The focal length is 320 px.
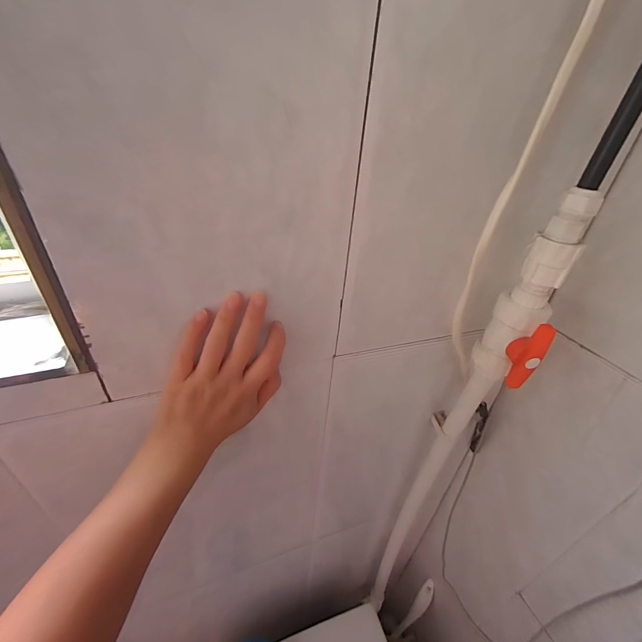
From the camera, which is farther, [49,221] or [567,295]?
[567,295]

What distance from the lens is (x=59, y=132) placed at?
173mm

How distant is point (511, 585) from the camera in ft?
1.853

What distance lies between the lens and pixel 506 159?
27.8 cm

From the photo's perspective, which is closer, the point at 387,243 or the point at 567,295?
the point at 387,243

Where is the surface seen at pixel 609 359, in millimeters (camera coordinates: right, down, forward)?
(338, 45, 378)

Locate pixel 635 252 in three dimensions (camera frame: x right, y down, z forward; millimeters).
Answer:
(338, -74, 348)

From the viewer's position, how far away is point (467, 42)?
0.222 m

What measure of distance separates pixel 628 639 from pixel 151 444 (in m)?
0.615

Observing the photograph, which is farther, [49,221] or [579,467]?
[579,467]

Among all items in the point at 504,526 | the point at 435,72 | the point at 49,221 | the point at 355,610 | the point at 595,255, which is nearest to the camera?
the point at 49,221

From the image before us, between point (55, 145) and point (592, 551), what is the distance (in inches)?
27.39

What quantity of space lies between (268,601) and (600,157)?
913mm

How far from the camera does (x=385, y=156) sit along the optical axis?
24.7cm

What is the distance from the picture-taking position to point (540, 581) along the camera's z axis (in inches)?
20.03

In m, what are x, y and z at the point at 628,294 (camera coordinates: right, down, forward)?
(0.341, -0.030, 0.359)

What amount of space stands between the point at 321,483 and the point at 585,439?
35.6cm

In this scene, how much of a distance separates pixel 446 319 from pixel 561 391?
8.55 inches

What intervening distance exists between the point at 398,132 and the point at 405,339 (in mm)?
211

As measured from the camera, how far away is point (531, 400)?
0.478m

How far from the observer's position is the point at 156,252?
0.755ft

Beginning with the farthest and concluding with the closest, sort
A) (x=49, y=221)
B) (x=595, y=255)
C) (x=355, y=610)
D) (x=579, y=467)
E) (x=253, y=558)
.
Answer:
(x=355, y=610) → (x=253, y=558) → (x=579, y=467) → (x=595, y=255) → (x=49, y=221)

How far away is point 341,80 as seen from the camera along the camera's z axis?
20.9cm
